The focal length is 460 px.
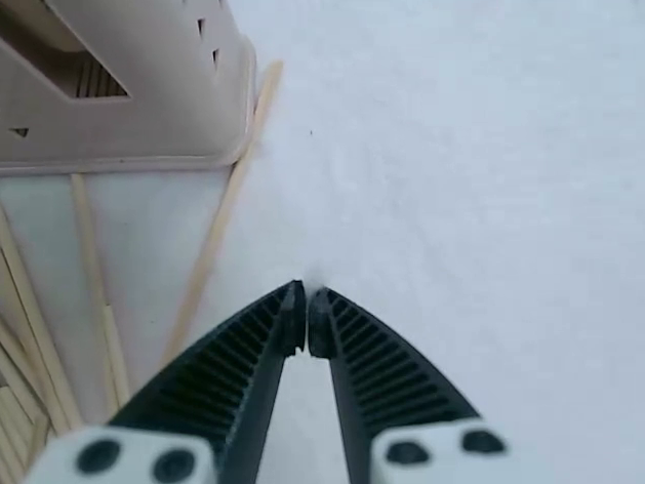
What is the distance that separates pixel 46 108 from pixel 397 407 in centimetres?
15.4

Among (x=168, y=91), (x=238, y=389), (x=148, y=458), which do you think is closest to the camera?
(x=148, y=458)

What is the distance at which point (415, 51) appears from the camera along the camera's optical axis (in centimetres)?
22.3

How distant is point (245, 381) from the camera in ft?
0.318

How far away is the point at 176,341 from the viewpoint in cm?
20.7

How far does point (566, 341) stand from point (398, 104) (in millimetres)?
129

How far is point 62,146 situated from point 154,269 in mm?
64

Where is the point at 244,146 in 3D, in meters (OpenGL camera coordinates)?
(-0.036, 0.044, -0.213)

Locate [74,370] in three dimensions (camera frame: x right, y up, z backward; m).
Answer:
(-0.110, -0.057, -0.208)

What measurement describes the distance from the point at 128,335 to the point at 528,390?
174mm

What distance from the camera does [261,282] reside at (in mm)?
209

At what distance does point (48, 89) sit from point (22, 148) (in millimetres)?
60

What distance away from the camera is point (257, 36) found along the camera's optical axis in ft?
0.760

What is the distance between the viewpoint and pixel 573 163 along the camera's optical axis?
207 millimetres

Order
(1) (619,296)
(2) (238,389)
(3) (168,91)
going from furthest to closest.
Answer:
(1) (619,296) → (3) (168,91) → (2) (238,389)

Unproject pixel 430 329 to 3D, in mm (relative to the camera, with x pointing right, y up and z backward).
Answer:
(47, -38, -199)

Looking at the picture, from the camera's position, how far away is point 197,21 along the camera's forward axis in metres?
0.154

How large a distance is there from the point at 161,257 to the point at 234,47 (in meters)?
0.098

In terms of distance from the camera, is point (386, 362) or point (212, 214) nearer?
point (386, 362)

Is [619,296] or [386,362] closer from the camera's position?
[386,362]

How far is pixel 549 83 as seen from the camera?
21.4cm

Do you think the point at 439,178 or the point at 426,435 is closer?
the point at 426,435

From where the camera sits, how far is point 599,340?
0.192 metres
